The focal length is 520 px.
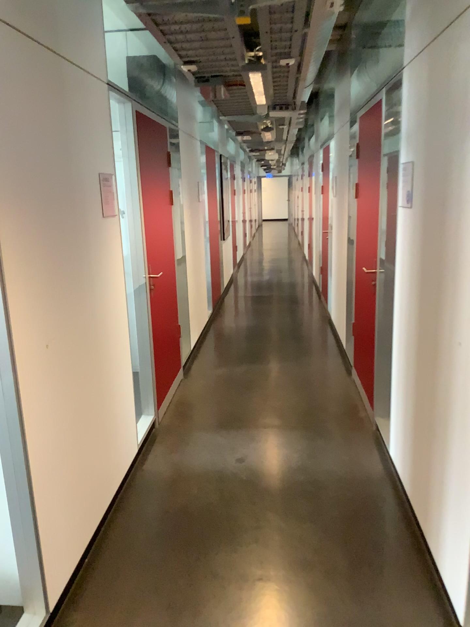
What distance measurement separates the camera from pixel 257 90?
379 centimetres

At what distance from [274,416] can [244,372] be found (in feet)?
3.19

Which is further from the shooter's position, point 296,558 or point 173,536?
point 173,536

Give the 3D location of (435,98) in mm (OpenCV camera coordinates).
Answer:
(763, -789, 1966)

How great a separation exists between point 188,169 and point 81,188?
2.72 m

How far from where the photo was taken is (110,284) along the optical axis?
2773 millimetres

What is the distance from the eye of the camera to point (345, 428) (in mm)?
3535

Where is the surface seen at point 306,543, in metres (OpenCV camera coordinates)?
(0.33, 1.10, 2.41)

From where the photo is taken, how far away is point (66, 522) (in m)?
2.10

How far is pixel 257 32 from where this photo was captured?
2525 millimetres

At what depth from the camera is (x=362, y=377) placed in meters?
4.07

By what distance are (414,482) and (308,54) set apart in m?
2.39

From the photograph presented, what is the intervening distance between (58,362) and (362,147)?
2.72 m

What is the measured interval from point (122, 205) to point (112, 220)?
1.11 ft

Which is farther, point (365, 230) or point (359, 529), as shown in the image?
point (365, 230)

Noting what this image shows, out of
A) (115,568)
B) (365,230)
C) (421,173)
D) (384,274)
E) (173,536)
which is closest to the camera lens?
(421,173)

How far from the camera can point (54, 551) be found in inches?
78.2

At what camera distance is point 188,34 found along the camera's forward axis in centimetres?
248

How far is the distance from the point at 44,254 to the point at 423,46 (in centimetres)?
172

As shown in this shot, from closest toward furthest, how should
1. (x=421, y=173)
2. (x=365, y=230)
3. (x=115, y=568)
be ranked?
(x=421, y=173)
(x=115, y=568)
(x=365, y=230)

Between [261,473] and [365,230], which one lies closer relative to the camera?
[261,473]

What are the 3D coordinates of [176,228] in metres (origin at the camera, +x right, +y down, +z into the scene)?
(-0.50, -0.69, 4.53)

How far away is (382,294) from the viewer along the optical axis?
3221mm
